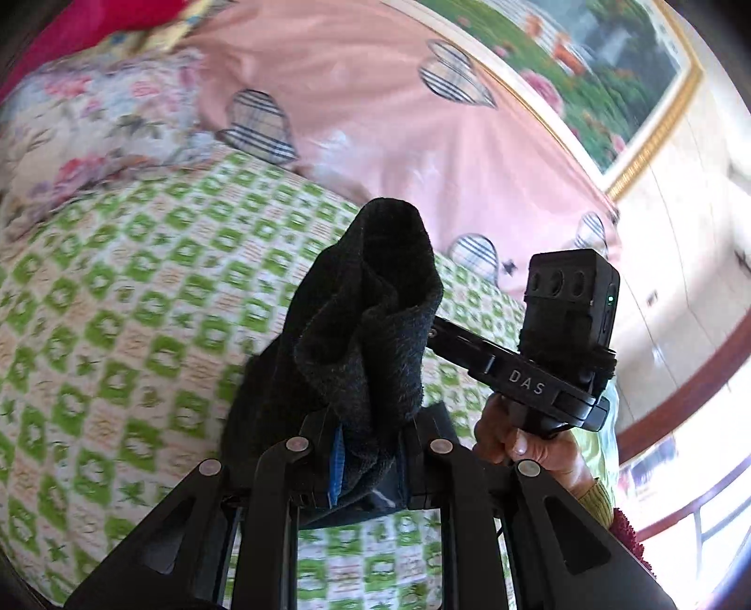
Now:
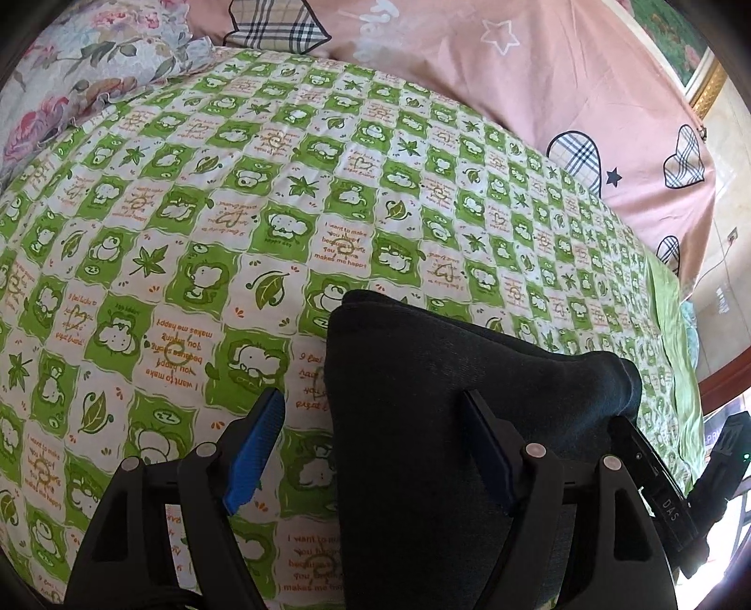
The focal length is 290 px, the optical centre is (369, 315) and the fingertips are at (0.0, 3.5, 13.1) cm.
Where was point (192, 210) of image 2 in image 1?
[206, 293]
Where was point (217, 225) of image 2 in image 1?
[220, 305]
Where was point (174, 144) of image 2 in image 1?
[189, 239]
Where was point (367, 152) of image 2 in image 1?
[307, 264]
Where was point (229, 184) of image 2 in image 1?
[226, 279]
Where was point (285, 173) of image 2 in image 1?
[257, 276]
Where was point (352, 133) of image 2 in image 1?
[298, 248]
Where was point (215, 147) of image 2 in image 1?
[215, 248]
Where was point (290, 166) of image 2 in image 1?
[260, 271]
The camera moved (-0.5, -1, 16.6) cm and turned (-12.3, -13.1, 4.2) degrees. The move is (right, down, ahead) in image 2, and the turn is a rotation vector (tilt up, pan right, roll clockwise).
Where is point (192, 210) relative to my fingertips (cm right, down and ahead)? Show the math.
Match in image 1: (206, 293)
Lens distortion: large, but it mostly cancels out here
With the camera's turn undone = (206, 293) rotated by (12.3, 13.1, -4.2) degrees = (278, 243)
Disparity in x = 278 − 192 = 86 px
Pixels from centre = 278 − 369 = -91 px
Depth = (focal length × move right − pixels from centre × move ahead) / disparity = (290 × (-0.5) − (-91) × 16.6) / 86 = (-145 − (-1510.6)) / 86 = 1365.6 / 86 = 15.9 cm
Right of the camera ≈ -11.9 cm
Down from the camera ≈ -7.0 cm
Offset = (right, down, depth) − fingertips = (-11.9, -7.0, 15.9) − (0.0, 3.5, 13.1) = (-11.9, -10.5, 2.8) cm
If I closed now, would that point be between the fingertips? no
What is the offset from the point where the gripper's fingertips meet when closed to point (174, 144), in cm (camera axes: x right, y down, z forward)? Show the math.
Match in image 1: (189, 239)
Lens distortion: too large to triangulate
Depth by eye ≈ 17.4 cm
Right of the camera ≈ -16.8 cm
Down from the camera ≈ -14.8 cm
Offset = (right, down, depth) − fingertips = (-16.8, -14.8, 17.4) − (0.0, 3.5, 13.1) = (-16.8, -18.3, 4.3) cm
If I closed now, would that point be between the fingertips? no
